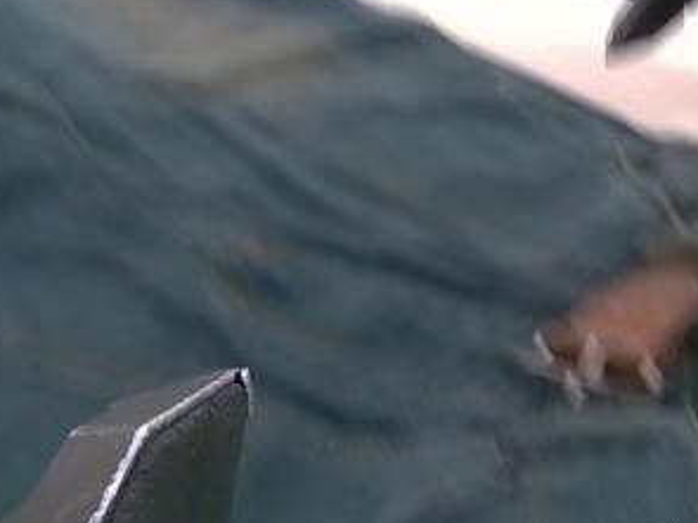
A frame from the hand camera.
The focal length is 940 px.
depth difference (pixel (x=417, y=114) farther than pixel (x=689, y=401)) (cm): 16.5
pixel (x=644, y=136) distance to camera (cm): 44.9
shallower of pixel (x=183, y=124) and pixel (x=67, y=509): pixel (x=67, y=509)
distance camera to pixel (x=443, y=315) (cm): 30.0
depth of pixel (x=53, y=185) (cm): 35.3
